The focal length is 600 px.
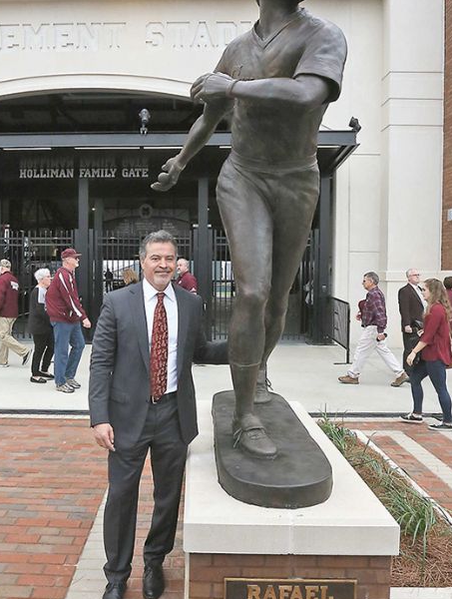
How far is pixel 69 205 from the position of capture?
2418cm

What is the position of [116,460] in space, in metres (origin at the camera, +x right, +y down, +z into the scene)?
(-0.55, 0.80, 3.01)

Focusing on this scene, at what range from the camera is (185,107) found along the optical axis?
18021mm

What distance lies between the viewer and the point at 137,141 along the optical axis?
1299cm

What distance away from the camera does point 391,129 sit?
13.4 meters

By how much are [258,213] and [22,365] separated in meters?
8.83

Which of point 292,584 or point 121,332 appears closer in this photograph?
point 292,584

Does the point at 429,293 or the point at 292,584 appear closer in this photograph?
the point at 292,584

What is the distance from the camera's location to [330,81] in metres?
2.80

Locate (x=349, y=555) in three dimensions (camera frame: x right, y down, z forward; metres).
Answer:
(0.51, 1.06, 2.47)

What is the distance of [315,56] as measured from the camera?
112 inches

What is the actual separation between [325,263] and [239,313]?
426 inches

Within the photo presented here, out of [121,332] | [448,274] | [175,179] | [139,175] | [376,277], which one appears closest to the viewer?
[121,332]

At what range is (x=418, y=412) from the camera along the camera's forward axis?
23.1ft

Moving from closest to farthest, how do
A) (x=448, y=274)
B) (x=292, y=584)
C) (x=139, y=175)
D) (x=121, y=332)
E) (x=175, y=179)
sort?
(x=292, y=584)
(x=121, y=332)
(x=175, y=179)
(x=448, y=274)
(x=139, y=175)

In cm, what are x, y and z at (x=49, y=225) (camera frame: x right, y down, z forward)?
(-691, -291, 2379)

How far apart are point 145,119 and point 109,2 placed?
3706 millimetres

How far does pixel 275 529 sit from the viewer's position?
2456mm

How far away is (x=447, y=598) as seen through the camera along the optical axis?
9.69ft

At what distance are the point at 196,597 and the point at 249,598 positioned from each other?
0.73 feet

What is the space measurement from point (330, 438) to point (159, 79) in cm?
1158

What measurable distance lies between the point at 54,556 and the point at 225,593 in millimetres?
1637

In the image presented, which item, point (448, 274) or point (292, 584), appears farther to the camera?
point (448, 274)
